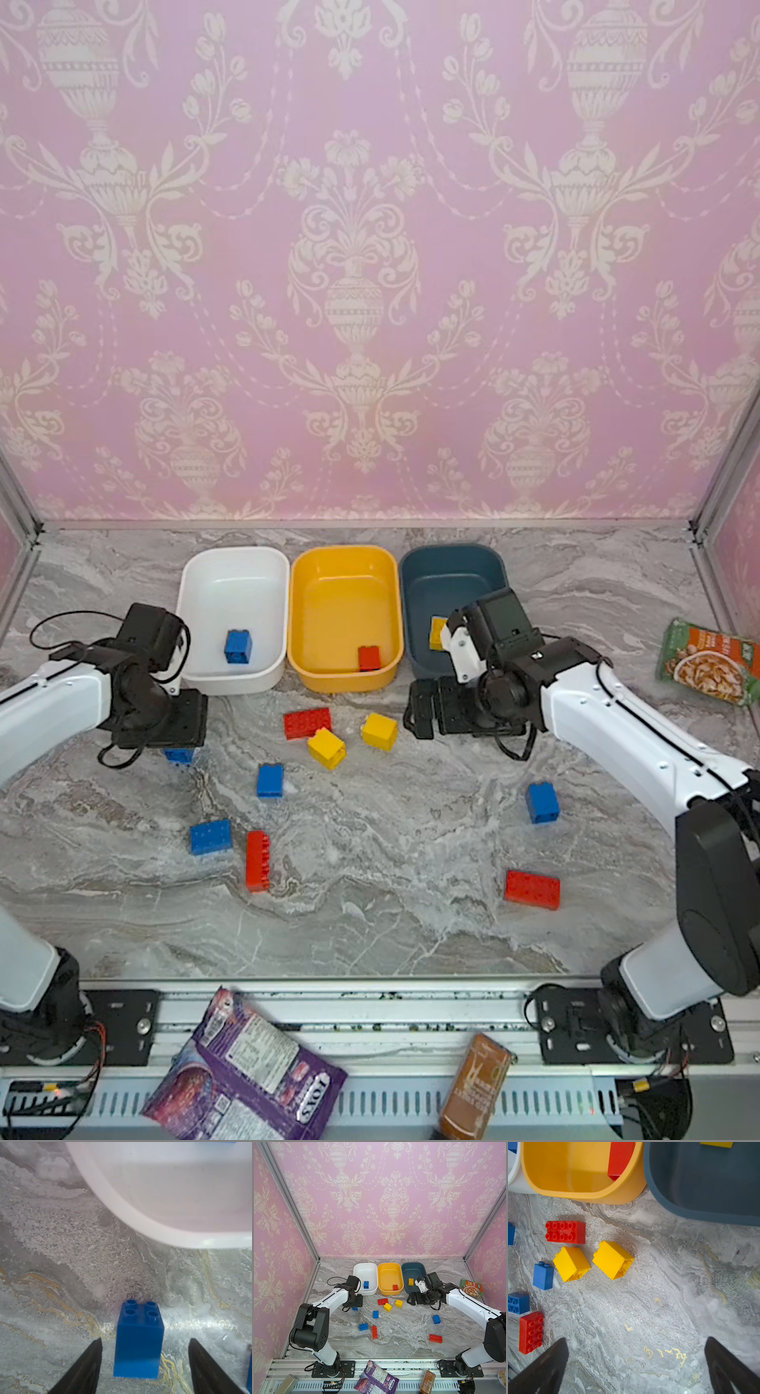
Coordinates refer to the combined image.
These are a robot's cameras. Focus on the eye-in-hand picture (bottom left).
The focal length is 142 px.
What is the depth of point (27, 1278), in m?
0.12
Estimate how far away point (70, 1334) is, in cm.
12.6
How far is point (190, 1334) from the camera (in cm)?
13.2
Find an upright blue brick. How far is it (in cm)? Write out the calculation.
Position in the image: (138, 1338)
Opposite edges: (116, 1337), (162, 1341)
Size in pixels = sqrt((162 - 116)^2 + (1341 - 1337)^2) = 46 px
Physical size ≈ 3.1 cm
Depth = focal length * physical size / size in pixels = 142 * 3.1 / 46 = 9.6 cm
